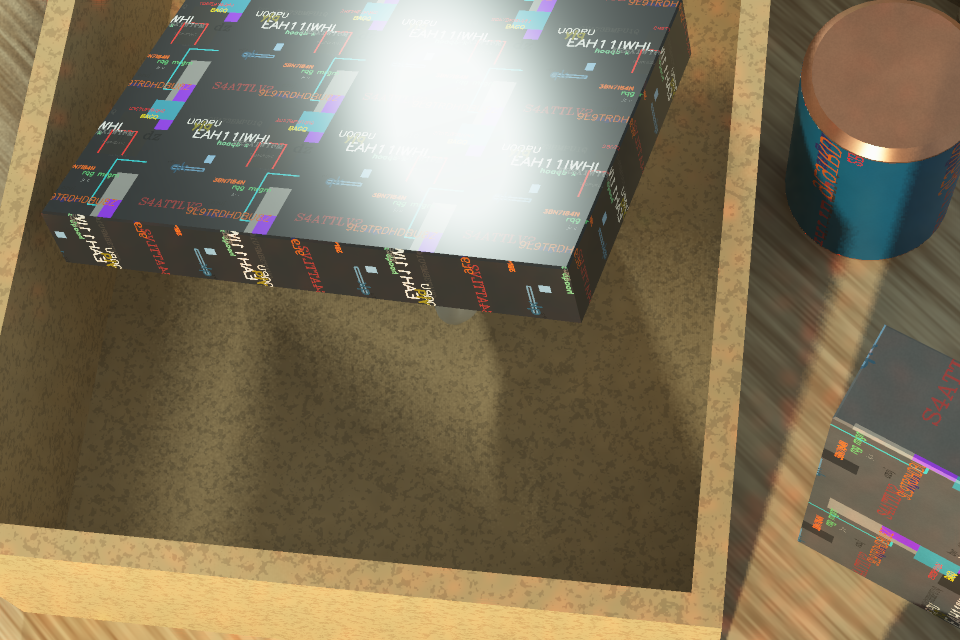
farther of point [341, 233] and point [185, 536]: point [185, 536]
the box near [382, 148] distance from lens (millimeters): 711
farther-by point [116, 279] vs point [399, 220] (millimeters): 180
